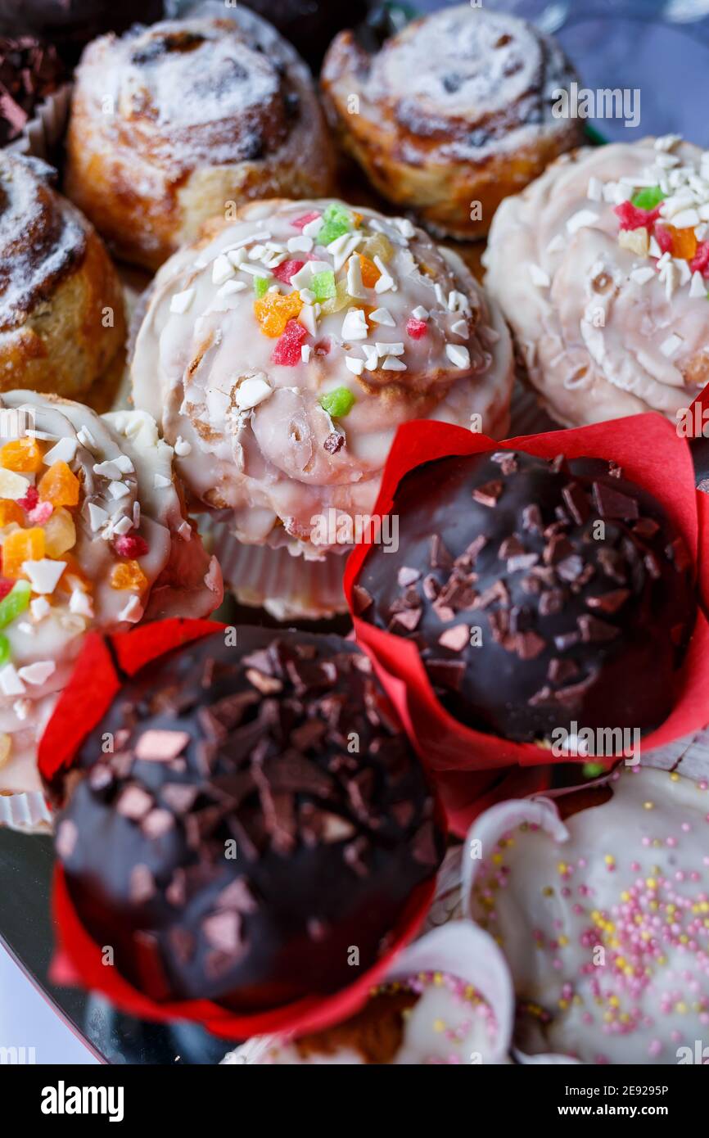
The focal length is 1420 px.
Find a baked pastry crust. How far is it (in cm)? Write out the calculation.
Location: (189, 130)
Edge pixels: (66, 182), (309, 79)
Apparent size = √((309 − 66)² + (182 − 79)²) = 264 px
Actual size ≈ 6.4 cm
Distance from the camera = focal length × actual size / apparent size = 1420 × 6.4 / 264 = 34.4 cm
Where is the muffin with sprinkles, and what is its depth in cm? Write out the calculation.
Location: (313, 364)
Edge pixels: (166, 436), (473, 282)
Apparent size = √((473 − 166)² + (436 − 282)²) = 343 px
Actual size ≈ 7.1 cm
Distance from the camera = focal length × actual size / apparent size = 1420 × 7.1 / 343 = 29.4 cm
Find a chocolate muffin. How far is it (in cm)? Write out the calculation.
Location: (248, 823)
Edge pixels: (149, 994), (350, 645)
Apparent size = √((350 − 149)² + (994 − 645)²) = 403 px
Actual size ≈ 6.5 cm
Distance from the camera = focal length × actual size / apparent size = 1420 × 6.5 / 403 = 22.9 cm
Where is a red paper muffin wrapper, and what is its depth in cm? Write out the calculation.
Location: (73, 933)
Edge pixels: (73, 674), (268, 1032)
Apparent size = √((268 − 73)² + (1032 − 674)²) = 408 px
Actual size ≈ 6.9 cm
Distance from the camera = focal length × actual size / apparent size = 1420 × 6.9 / 408 = 24.0 cm
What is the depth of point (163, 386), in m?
0.299
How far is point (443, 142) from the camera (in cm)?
35.8
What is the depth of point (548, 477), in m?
0.260
